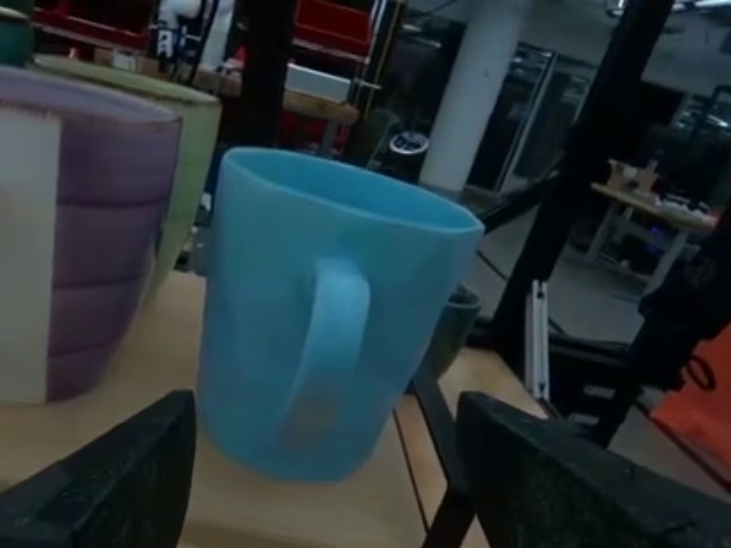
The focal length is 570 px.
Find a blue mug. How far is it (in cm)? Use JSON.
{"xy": [340, 247], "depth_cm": 15.3}
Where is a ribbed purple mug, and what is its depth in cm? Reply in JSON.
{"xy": [7, 221], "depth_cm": 15.8}
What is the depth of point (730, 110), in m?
4.10
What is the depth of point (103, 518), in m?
0.06
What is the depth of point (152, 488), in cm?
8.0
